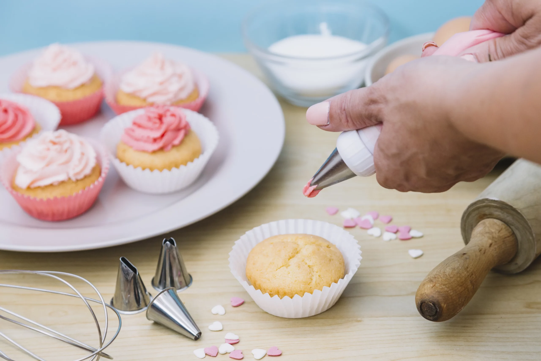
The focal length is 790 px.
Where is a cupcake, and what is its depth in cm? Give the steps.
Pixel: (159, 146)
Endpoints: (106, 149), (217, 144)
Size in the image = √((217 - 106)² + (149 - 144)²) = 111 px
Real size ≈ 6.7 cm
Depth = focal length · real size / size in the image = 790 · 6.7 / 111 = 47.7 cm
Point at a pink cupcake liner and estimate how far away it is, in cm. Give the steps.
Pixel: (124, 109)
Endpoints: (105, 96), (208, 91)
Size in the image = √((208 - 105)² + (96 - 91)²) = 103 px
Real size ≈ 7.2 cm
Depth = focal length · real size / size in the image = 790 · 7.2 / 103 = 55.2 cm
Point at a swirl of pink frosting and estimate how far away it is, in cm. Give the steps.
Pixel: (54, 159)
Endpoints: (17, 169), (93, 149)
Size in the image = √((93 - 17)² + (169 - 149)²) = 79 px
Real size ≈ 4.6 cm
Depth = focal length · real size / size in the image = 790 · 4.6 / 79 = 46.0 cm
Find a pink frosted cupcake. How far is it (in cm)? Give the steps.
Pixel: (157, 86)
Endpoints: (105, 90), (208, 83)
Size in the image = √((208 - 105)² + (90 - 83)²) = 103 px
Real size ≈ 7.0 cm
Depth = focal length · real size / size in the image = 790 · 7.0 / 103 = 53.7 cm
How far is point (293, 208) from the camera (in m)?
0.464
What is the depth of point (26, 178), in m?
0.448
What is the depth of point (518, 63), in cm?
29.9
